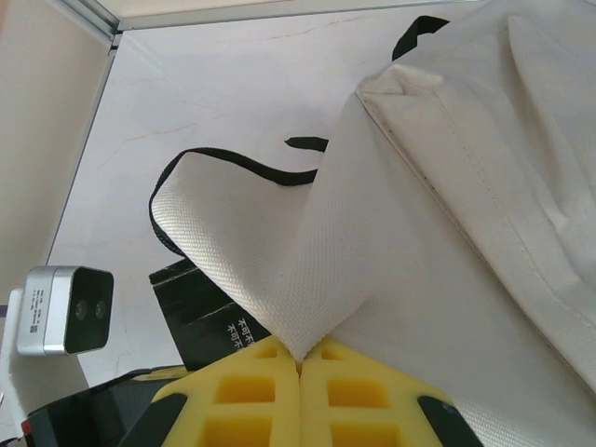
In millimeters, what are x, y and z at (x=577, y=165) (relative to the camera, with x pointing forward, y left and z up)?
(263, -204, 42)

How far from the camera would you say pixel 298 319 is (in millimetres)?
84

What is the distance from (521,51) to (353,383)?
0.325m

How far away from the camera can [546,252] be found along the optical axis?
0.808 feet

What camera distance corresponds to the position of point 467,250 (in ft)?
0.836

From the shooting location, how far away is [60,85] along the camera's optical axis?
1.956 feet

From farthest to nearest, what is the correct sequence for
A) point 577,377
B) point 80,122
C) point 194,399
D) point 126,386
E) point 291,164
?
point 80,122
point 291,164
point 577,377
point 126,386
point 194,399

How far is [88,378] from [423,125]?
19.40 inches

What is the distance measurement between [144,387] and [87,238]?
0.439 meters

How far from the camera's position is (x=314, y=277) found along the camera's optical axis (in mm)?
95

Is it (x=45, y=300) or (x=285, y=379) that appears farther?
(x=45, y=300)

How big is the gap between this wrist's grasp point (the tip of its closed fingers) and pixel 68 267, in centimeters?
14.3

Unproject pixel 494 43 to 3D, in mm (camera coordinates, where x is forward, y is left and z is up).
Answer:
(307, -168, 153)

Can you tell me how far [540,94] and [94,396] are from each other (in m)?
0.354

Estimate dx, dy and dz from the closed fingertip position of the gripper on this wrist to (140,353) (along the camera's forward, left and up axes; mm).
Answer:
(349, 191, -125)

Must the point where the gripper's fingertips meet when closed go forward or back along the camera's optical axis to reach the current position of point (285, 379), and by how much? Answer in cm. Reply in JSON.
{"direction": "back", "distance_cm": 2.5}

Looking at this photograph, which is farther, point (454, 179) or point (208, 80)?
point (208, 80)

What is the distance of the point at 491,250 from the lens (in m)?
0.251

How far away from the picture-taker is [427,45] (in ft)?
1.043

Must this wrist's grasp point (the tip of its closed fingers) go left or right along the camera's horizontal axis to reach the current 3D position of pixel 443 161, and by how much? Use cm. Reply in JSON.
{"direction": "right", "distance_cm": 10.8}

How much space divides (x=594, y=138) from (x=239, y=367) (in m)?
0.313

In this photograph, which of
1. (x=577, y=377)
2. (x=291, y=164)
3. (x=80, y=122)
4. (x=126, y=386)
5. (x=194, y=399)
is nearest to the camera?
(x=194, y=399)

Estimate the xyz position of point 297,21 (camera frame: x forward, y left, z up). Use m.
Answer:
(0.454, -0.002, 0.252)

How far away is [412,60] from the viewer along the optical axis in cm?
30.5

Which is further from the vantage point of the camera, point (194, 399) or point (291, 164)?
point (291, 164)

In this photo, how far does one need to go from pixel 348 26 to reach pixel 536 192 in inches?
11.22

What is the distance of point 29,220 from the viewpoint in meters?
0.586
